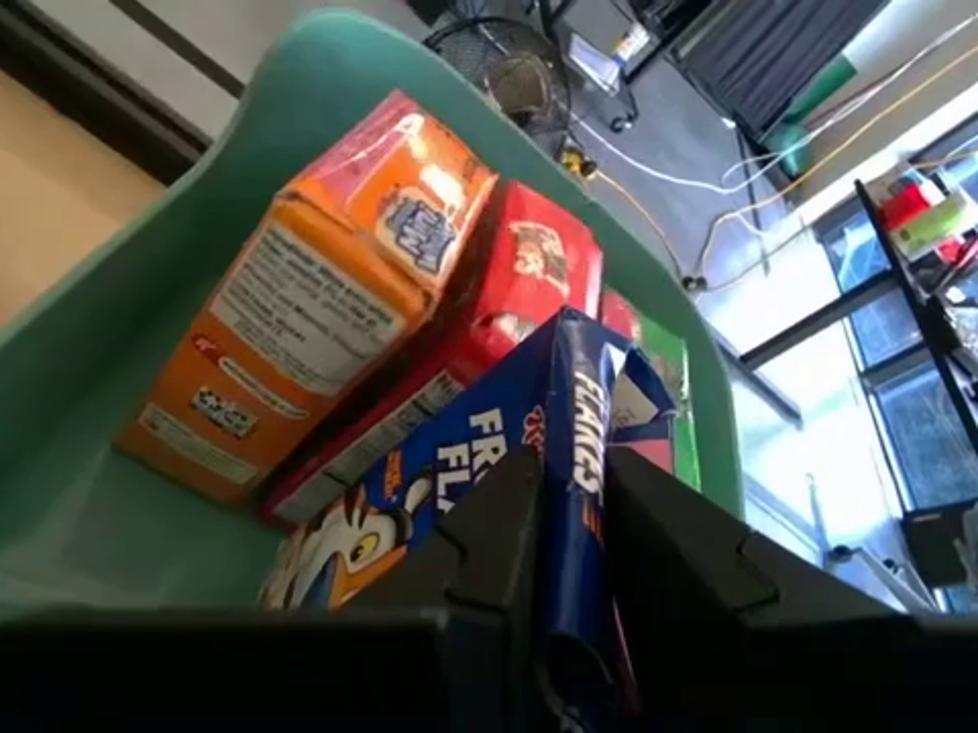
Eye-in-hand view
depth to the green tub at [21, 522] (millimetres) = 177
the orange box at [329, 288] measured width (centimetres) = 3.9
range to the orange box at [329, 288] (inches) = 5.7
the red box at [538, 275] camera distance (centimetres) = 16.8
